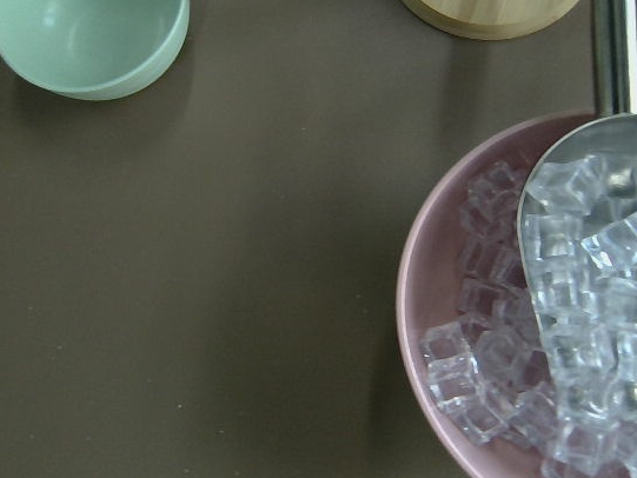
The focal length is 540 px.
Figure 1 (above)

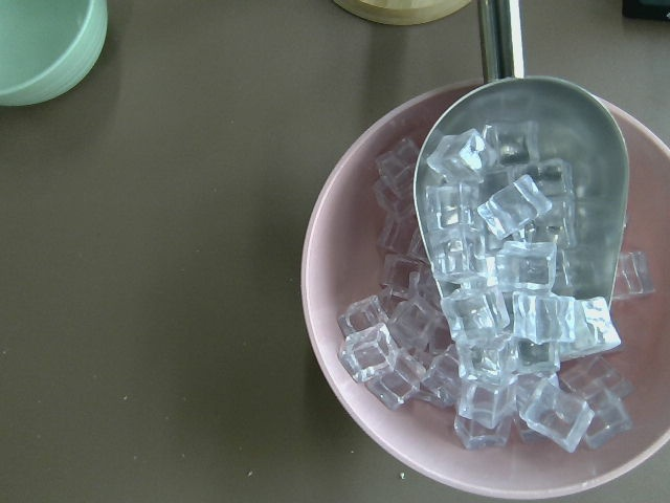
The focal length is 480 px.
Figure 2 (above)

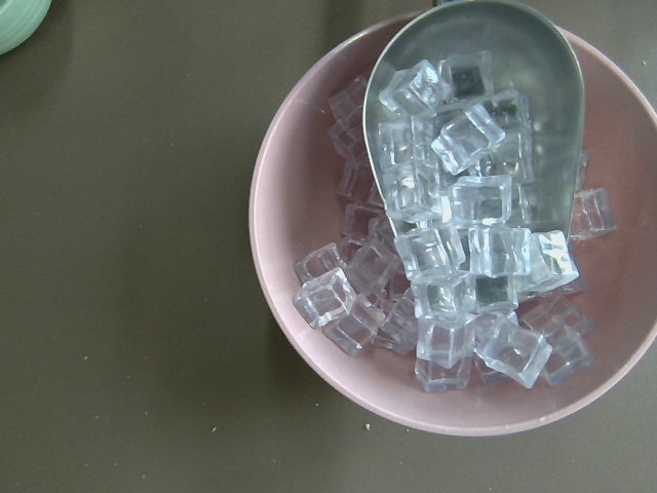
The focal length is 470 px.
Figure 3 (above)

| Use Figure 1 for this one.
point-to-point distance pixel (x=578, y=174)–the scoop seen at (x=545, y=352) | 8.6 cm. |
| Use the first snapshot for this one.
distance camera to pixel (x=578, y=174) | 26.3 cm. |
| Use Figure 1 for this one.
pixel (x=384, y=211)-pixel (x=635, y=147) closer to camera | Pixel (x=635, y=147). |
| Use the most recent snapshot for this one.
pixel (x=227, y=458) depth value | 30.4 cm. |
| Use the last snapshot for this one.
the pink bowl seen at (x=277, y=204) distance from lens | 24.4 cm. |
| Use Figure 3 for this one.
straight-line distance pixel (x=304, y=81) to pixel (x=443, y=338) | 14.1 cm. |
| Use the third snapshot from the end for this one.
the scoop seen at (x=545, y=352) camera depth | 26.0 cm. |
